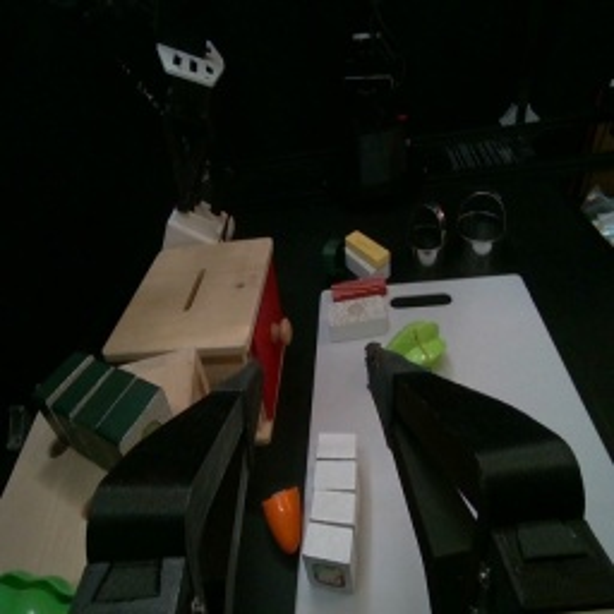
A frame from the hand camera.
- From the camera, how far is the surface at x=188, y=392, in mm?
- About 286mm.
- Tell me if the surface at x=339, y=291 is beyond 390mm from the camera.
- Yep.
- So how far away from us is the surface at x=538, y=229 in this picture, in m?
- About 0.625m.
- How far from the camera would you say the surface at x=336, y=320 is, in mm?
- About 505mm.
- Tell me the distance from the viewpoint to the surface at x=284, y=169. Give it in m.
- About 0.927m.
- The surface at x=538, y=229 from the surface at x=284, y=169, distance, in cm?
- About 56.1cm.
